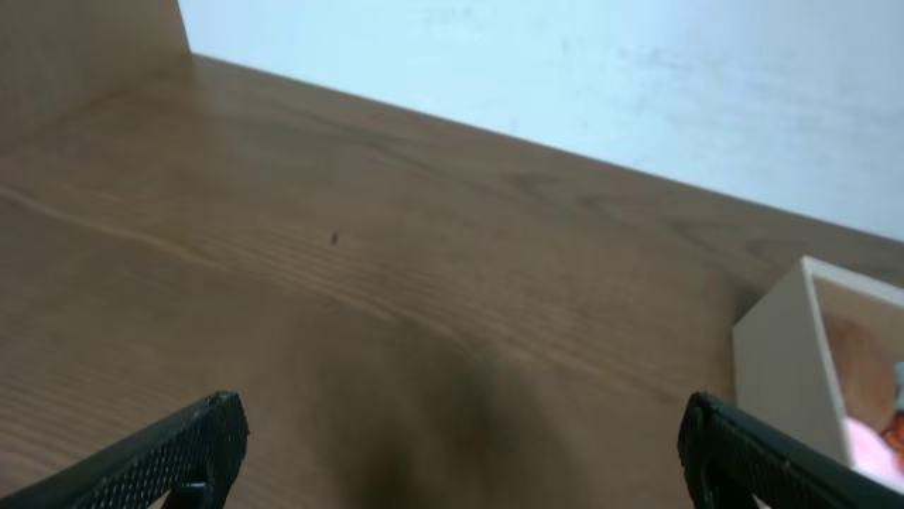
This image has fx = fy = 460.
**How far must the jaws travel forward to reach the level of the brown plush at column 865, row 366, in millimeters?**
~187 millimeters.

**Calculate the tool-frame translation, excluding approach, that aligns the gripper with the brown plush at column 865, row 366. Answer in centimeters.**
Right: 29.5 centimeters and down: 14.3 centimeters.

